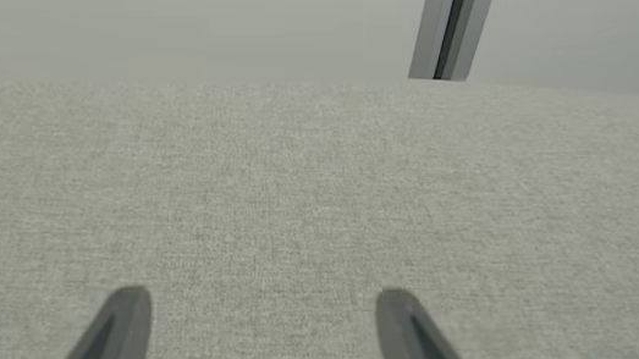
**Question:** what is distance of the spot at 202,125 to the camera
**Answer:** 11.3 inches.

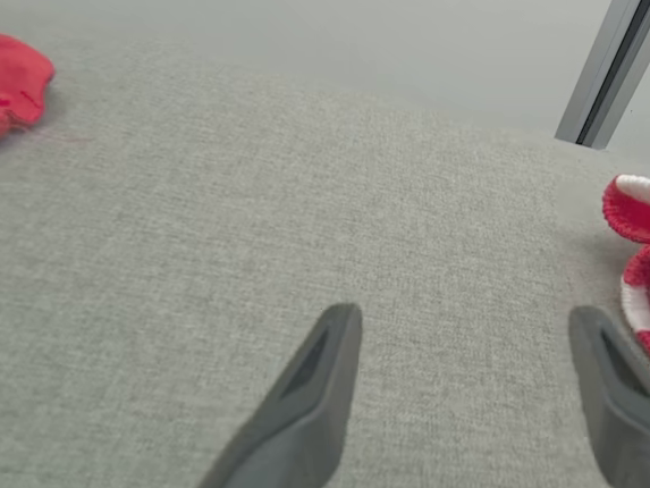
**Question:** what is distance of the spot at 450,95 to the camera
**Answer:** 24.4 inches.

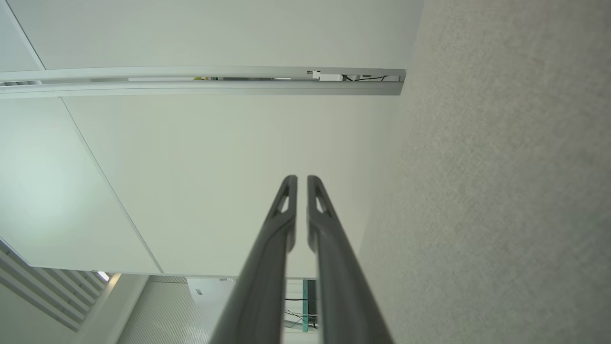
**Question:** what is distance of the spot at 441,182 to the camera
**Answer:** 8.8 inches.

